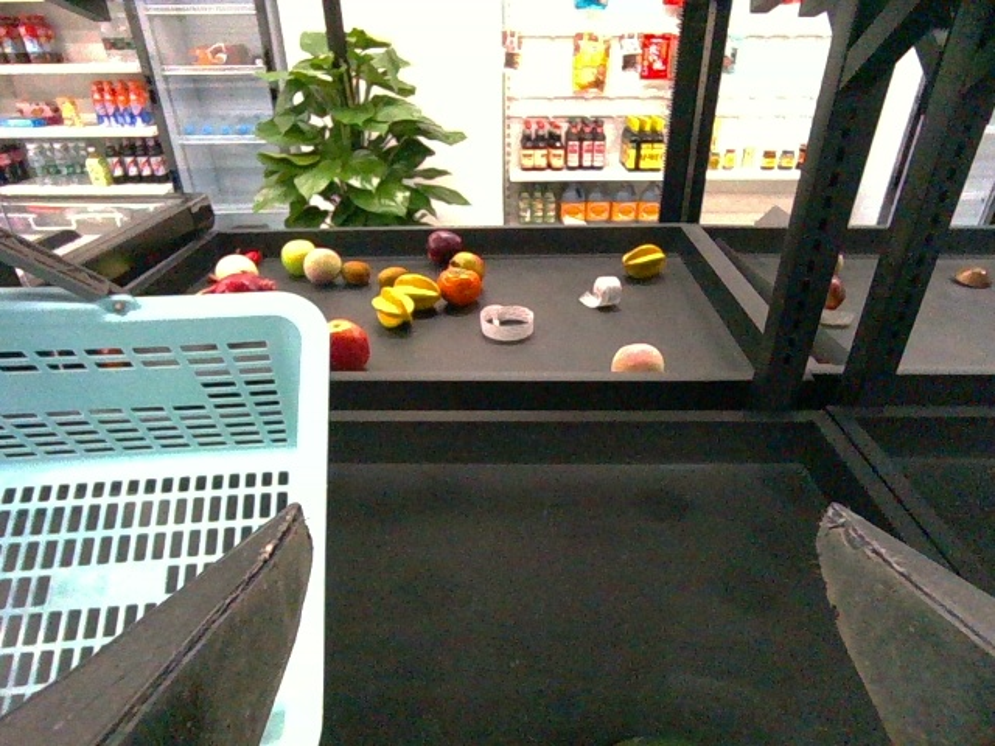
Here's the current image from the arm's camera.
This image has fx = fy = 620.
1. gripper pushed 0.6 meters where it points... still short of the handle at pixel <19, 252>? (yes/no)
No.
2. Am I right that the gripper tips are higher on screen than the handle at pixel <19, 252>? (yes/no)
No.
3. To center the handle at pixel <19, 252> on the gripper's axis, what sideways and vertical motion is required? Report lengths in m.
0.28 meters left; 0.04 meters down.
